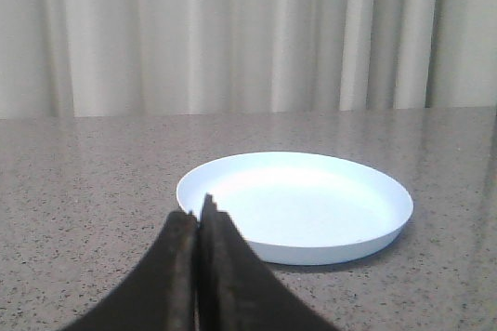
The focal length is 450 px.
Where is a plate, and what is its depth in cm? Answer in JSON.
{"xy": [304, 207], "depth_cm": 39.3}
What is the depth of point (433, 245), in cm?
32.8
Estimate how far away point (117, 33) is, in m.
0.697
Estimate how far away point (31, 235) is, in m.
0.360
